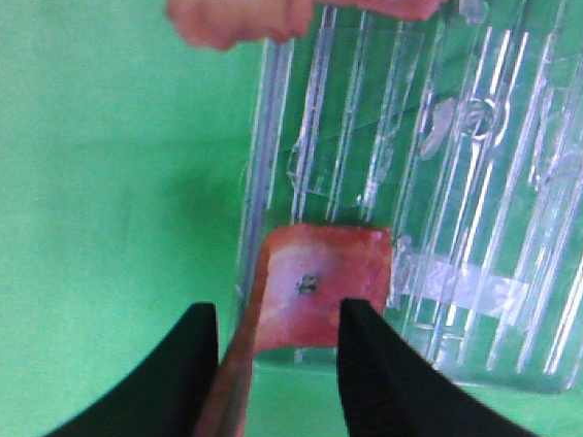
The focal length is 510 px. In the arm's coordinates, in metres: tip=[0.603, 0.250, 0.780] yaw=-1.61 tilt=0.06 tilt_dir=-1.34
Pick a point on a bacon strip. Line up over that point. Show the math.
Bacon strip: pixel (324, 290)
Spot straight below the gripper: (266, 260)
Offset right in the image ≈ 0.018 m
Offset up in the image ≈ -0.010 m
Image right, in the arm's axes = (cos(yaw), sin(yaw)) = (cos(-1.61), sin(-1.61)) = (-0.039, -0.999)
Image up, in the arm's axes = (-sin(yaw), cos(yaw)) = (0.999, -0.039)
Move = offset right · image right + offset up · image up = 0.018 · (-0.039, -0.999) + (-0.010) · (0.999, -0.039) = (-0.011, -0.018) m
Goal = tip + move = (0.603, 0.250) + (-0.011, -0.018) = (0.592, 0.232) m
Distance to move = √((-0.011)² + (-0.018)²) = 0.021 m
Lined up already (within 0.02 m)? 0.021 ≥ 0.02, so no
